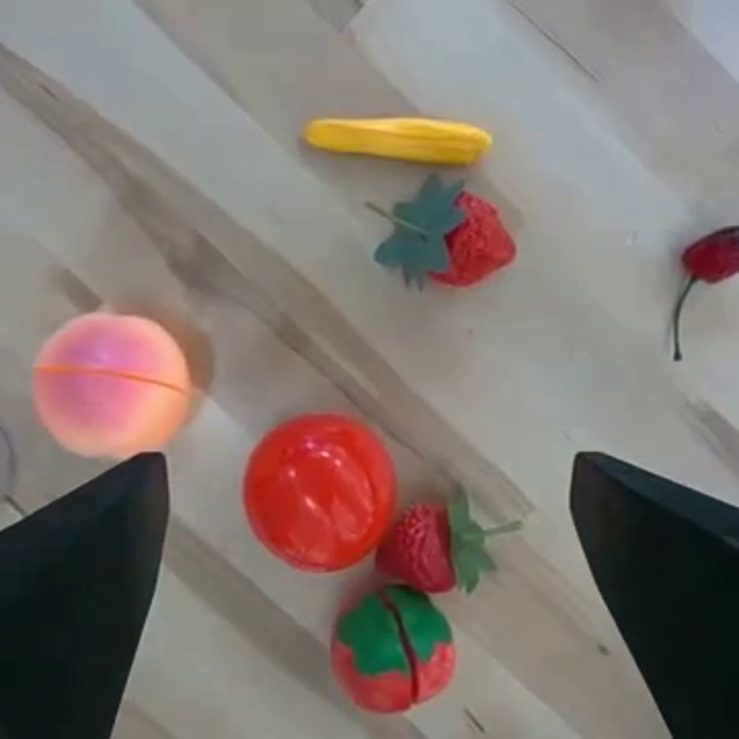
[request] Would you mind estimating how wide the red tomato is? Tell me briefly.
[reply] roughly 5 centimeters
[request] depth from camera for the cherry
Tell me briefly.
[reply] Looks like 24 centimeters.
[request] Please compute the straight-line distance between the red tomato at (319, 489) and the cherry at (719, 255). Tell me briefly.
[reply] Estimated: 16 centimeters.
